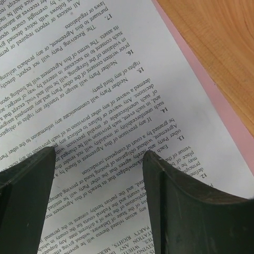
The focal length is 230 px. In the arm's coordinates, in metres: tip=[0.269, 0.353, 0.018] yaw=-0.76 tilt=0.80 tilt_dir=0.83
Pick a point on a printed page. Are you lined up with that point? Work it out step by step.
Printed page: at (59, 79)
Where the gripper would land if it went straight down: (97, 152)
Error right in the image ≈ -0.025 m
Error up in the image ≈ 0.048 m
Image right, in the arm's axes = (cos(yaw), sin(yaw)) = (cos(-0.76), sin(-0.76)) = (0.725, -0.689)
Image up, in the arm's axes = (-sin(yaw), cos(yaw)) = (0.689, 0.725)
Move = error right × image right + error up × image up = -0.025 × (0.725, -0.689) + 0.048 × (0.689, 0.725) = (0.015, 0.052) m
New position = tip + move = (0.269, 0.353) + (0.015, 0.052) = (0.284, 0.405) m
Distance to move = √(0.015² + 0.052²) = 0.054 m
Lined up (within 0.02 m)? 0.054 ≥ 0.02, so no
